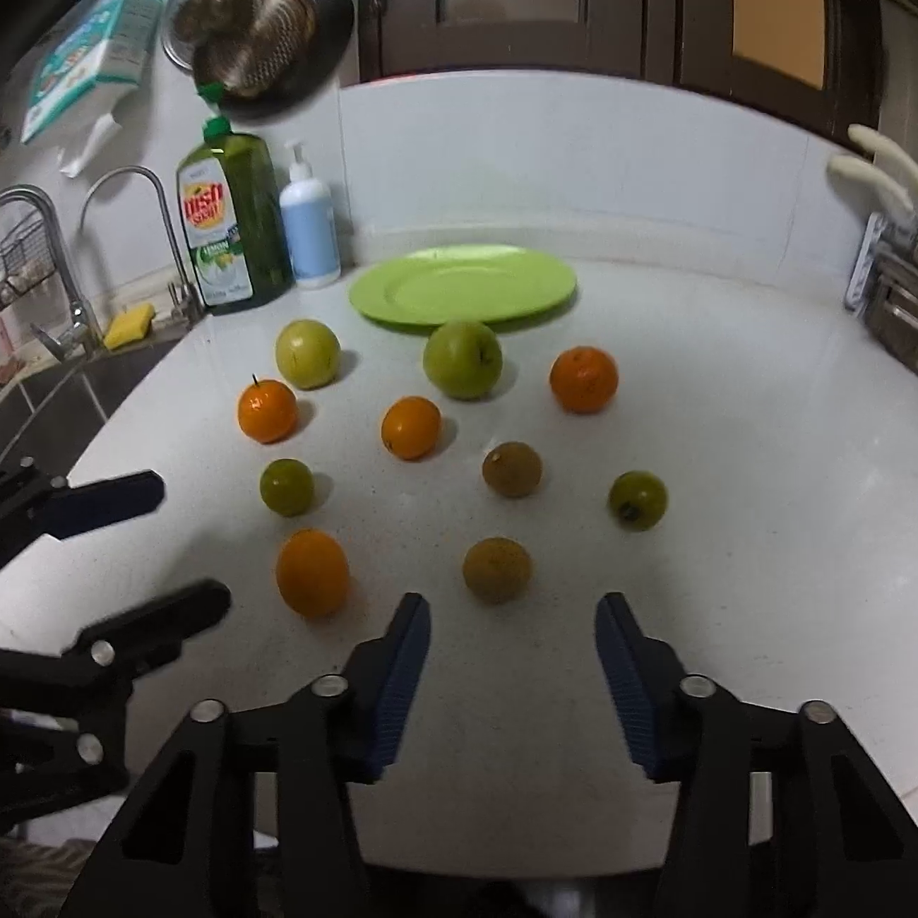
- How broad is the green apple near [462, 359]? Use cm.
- roughly 5.0 centimeters
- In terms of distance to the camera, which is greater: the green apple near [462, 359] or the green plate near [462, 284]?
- the green plate
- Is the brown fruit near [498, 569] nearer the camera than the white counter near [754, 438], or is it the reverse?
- the brown fruit
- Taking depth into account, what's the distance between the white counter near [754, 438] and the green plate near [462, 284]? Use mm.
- roughly 311 millimeters
